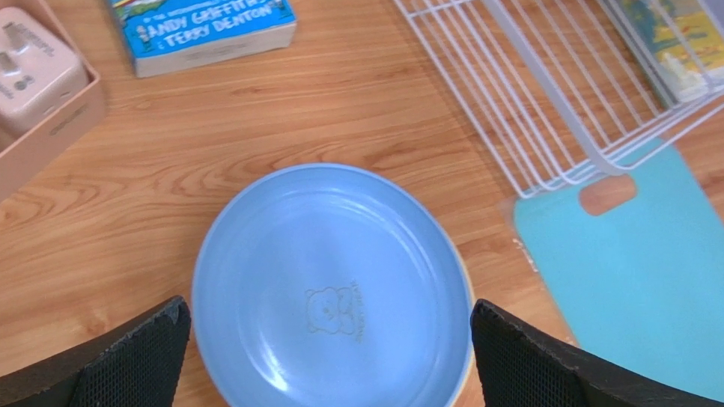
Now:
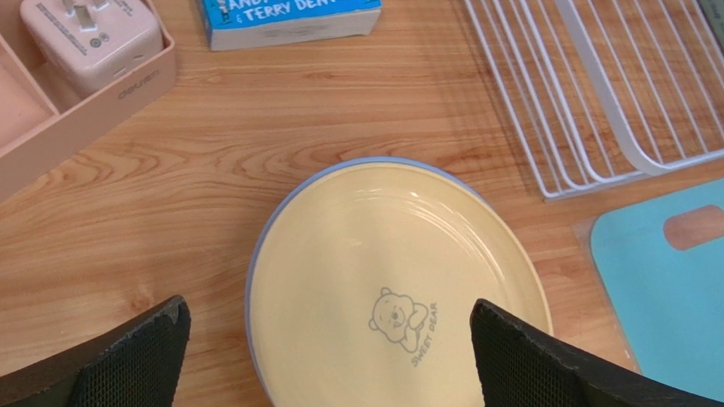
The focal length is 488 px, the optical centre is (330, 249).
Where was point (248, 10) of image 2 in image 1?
[168, 36]
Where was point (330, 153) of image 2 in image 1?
[263, 164]
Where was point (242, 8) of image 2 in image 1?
[162, 35]
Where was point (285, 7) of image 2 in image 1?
[204, 29]
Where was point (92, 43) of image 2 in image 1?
[17, 86]
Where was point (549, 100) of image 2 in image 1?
[464, 91]
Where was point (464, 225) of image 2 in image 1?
[395, 217]
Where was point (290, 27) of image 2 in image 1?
[211, 48]
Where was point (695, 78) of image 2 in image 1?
[595, 57]
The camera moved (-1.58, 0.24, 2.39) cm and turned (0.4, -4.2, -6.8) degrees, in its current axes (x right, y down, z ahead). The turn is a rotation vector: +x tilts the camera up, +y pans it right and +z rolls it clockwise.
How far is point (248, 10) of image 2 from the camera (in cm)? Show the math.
In image 1: (168, 36)
Lens distortion: small
With the camera's turn undone = (168, 36) rotated by (-0.4, 4.2, 6.8) degrees = (233, 29)
Shift in y = 29 − 10 = 19 px
Pixels from centre = 29 − 249 = -220 px
Depth = (focal length × move down − pixels from centre × move ahead) ÷ shift = (488 × 0.24 − (-220) × 2.39) ÷ 19 = (117.12 − (-525.8)) ÷ 19 = 642.92 ÷ 19 = 33.8 cm
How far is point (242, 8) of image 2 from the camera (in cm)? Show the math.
In image 1: (162, 35)
Lens distortion: small
With the camera's turn undone = (162, 35) rotated by (-0.4, 4.2, 6.8) degrees = (227, 27)
Shift in y = 27 − 8 = 19 px
Pixels from centre = 27 − 249 = -222 px
Depth = (focal length × move down − pixels from centre × move ahead) ÷ shift = (488 × 0.24 − (-222) × 2.39) ÷ 19 = (117.12 − (-530.58)) ÷ 19 = 647.7 ÷ 19 = 34.1 cm
